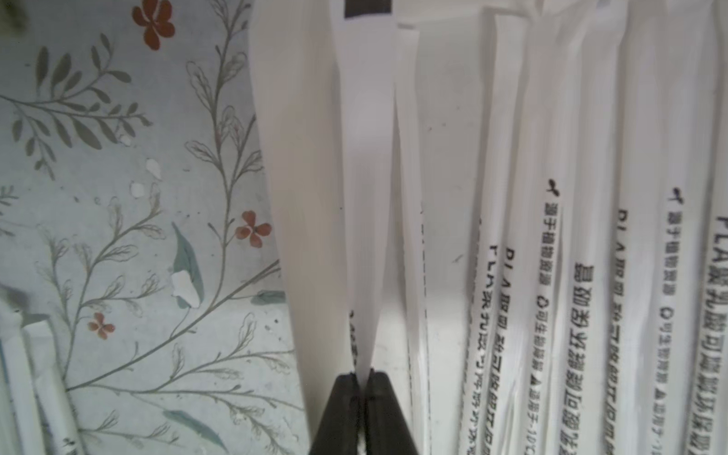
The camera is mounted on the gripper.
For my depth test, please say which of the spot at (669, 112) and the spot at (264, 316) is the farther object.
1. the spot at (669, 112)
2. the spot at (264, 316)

2

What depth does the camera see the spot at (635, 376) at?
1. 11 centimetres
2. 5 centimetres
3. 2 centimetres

1

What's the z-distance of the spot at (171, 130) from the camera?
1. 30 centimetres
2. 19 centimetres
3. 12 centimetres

3

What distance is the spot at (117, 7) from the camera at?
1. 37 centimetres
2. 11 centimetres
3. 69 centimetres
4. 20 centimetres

2

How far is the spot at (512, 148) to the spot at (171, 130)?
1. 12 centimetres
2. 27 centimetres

1

